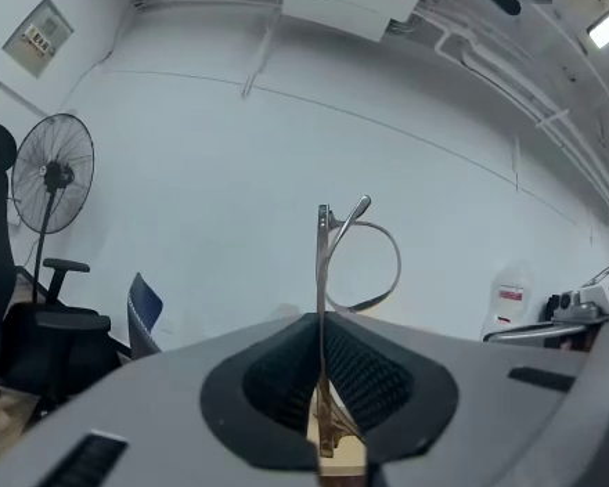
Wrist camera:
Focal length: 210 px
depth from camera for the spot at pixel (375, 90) approximately 1.29 metres
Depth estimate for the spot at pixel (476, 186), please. approximately 1.34 metres
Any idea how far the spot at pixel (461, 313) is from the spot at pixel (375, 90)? approximately 1.85 metres
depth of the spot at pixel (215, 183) approximately 1.21 metres
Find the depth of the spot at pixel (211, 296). approximately 1.22 metres
